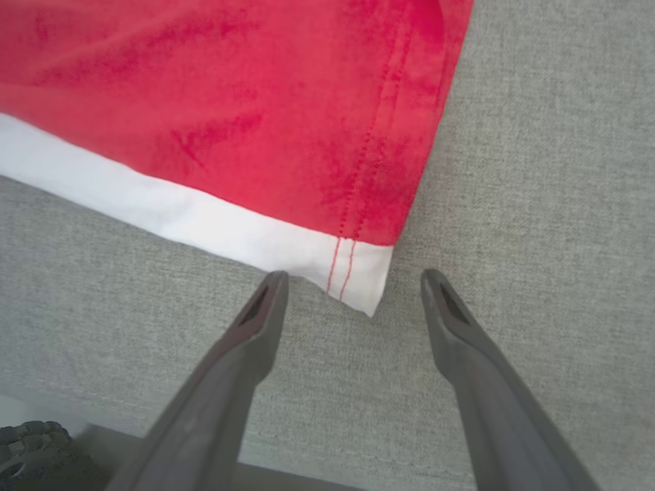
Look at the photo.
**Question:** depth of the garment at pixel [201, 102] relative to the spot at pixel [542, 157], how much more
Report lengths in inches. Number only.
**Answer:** 0.9

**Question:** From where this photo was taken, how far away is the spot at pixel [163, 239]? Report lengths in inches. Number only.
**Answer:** 4.9

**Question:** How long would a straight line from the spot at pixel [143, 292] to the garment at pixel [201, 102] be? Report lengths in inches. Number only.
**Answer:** 2.8

